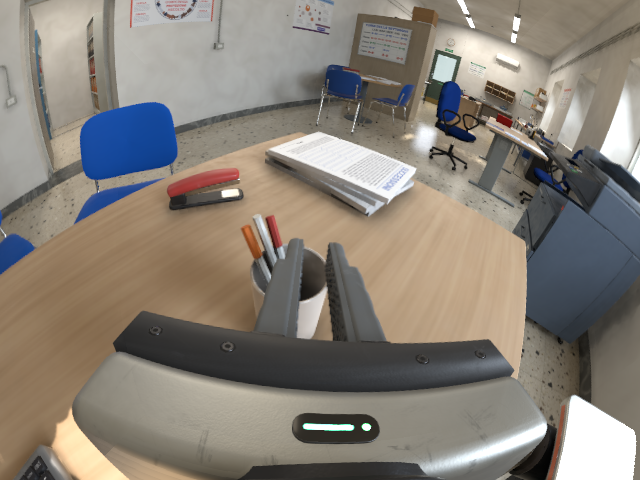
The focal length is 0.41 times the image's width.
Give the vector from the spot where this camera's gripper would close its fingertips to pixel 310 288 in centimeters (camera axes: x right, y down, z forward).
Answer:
(-0.7, 4.4, 8.8)

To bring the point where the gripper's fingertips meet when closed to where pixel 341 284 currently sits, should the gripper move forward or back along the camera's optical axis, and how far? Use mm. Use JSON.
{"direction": "back", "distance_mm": 70}

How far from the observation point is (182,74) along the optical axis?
2.247 metres

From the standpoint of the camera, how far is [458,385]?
6.0cm

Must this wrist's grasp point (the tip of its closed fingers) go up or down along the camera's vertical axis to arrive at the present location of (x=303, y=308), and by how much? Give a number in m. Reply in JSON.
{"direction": "down", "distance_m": 0.048}

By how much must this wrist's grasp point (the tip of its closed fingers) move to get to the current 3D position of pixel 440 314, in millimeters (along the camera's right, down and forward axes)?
(179, 96, 129)

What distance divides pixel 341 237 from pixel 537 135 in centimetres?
554.7

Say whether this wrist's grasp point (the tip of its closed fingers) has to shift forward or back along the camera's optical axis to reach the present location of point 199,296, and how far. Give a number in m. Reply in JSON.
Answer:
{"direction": "forward", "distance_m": 0.101}

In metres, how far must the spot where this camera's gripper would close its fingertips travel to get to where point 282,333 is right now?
0.119

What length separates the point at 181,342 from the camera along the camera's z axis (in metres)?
0.063

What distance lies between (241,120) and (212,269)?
3394mm

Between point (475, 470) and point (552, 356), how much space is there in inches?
71.63

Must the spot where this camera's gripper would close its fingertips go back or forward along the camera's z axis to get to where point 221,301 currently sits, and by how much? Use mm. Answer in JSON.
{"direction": "forward", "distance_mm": 102}

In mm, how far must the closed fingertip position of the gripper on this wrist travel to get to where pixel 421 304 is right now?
222

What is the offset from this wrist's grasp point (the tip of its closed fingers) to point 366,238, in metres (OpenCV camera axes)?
(0.085, -0.014, 0.236)

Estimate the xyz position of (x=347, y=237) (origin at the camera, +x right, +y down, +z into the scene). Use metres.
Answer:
(0.047, -0.004, 0.439)

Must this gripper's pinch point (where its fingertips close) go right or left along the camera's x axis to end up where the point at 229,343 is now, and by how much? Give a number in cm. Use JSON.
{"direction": "left", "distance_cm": 2.2}

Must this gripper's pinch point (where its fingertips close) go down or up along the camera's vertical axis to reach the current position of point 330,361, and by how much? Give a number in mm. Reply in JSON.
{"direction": "down", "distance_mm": 22}

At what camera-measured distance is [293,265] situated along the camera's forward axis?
0.151m

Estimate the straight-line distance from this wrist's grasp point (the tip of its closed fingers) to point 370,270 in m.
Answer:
0.200
